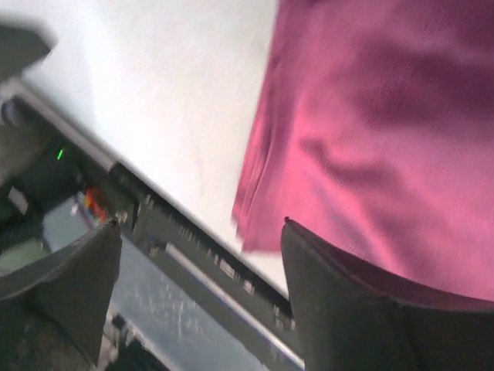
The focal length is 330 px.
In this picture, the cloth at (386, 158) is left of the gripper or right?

right

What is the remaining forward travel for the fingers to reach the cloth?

roughly 2.3 cm

